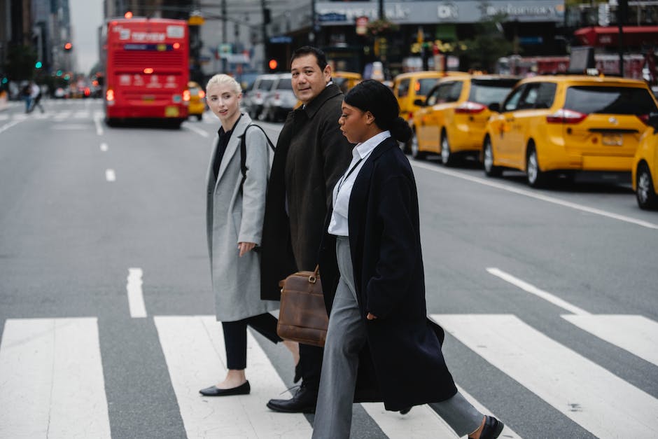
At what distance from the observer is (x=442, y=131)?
22.3m

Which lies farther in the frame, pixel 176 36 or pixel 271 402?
pixel 176 36

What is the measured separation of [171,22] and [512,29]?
29.1 metres

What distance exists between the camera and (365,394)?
15.1 feet

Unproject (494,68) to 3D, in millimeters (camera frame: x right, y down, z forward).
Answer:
(8685, -7896, 57469)

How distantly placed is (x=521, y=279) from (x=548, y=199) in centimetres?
671

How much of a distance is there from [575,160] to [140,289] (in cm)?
950

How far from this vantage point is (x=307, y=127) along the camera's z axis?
17.9 feet

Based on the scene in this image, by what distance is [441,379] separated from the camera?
4.36 metres

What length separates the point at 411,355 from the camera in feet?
14.0

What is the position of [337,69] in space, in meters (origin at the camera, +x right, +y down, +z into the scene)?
(0.55, -9.40, 68.75)

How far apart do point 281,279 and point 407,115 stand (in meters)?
20.6

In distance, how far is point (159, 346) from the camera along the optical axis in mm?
7203

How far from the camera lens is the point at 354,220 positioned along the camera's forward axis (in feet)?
14.1

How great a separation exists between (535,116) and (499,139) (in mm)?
1821

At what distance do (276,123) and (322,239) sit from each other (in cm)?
3559

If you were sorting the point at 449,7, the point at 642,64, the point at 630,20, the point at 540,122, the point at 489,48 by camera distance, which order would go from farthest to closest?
the point at 449,7, the point at 489,48, the point at 630,20, the point at 642,64, the point at 540,122

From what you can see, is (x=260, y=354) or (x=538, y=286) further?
(x=538, y=286)

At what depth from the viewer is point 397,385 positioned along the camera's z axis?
4289mm

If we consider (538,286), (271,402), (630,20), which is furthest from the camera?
(630,20)

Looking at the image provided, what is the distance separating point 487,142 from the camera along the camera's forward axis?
20.0m

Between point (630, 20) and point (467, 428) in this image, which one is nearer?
point (467, 428)

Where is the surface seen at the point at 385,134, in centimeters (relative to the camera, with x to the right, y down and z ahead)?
(23, -34, 438)
